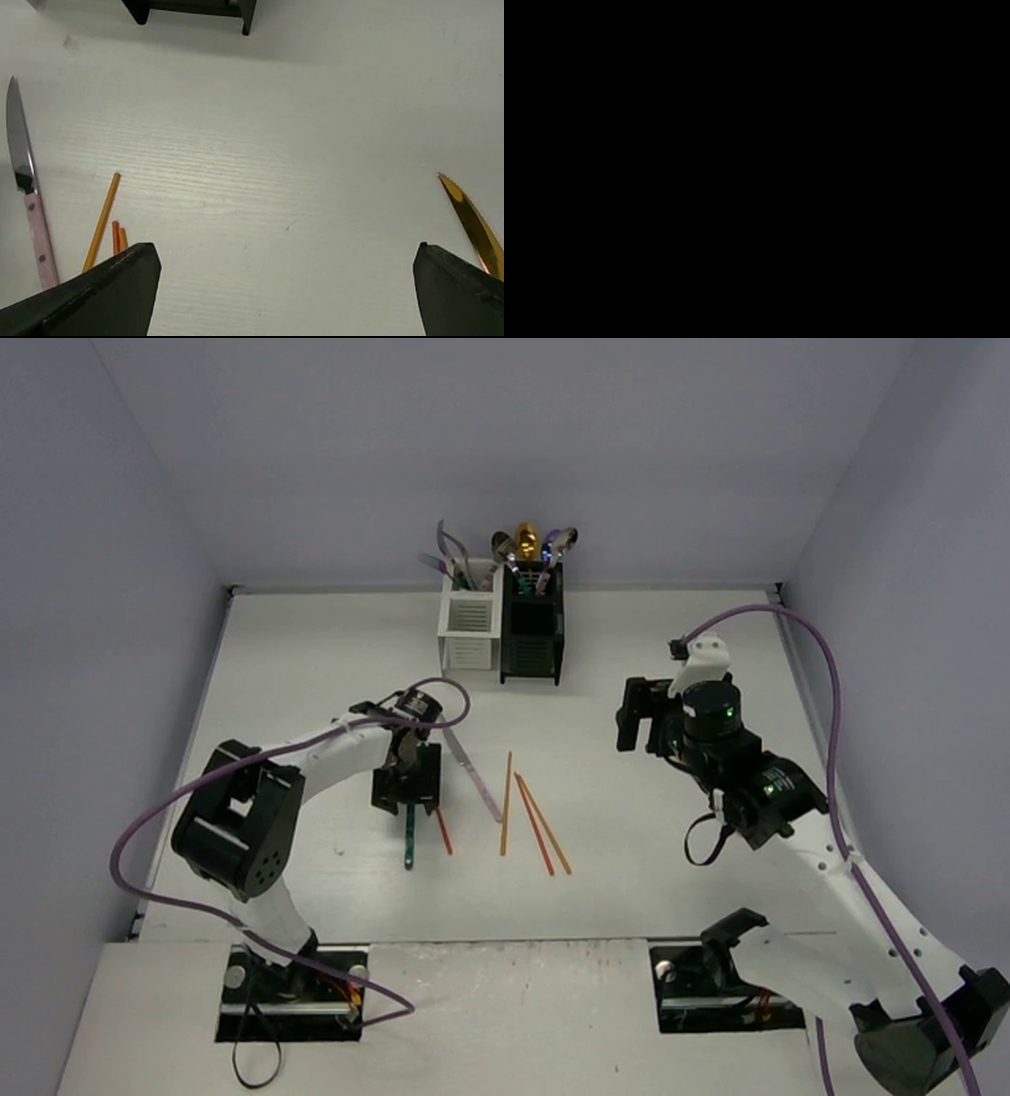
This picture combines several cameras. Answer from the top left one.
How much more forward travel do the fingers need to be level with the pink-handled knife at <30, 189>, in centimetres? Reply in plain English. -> The axial distance from the jaws to the pink-handled knife at <30, 189> is 18.9 centimetres.
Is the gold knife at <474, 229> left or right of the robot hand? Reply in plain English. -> To reach the gold knife at <474, 229>, the hand has to go right.
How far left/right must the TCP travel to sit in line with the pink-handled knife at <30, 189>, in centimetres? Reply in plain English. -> Centering the tool tip on the pink-handled knife at <30, 189> calls for a sideways translation of 21.8 centimetres to the left.
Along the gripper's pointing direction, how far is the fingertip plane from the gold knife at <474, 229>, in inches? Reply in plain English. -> Depth-wise, along the approach, the gold knife at <474, 229> lies in front of the fingers by 5.4 inches.
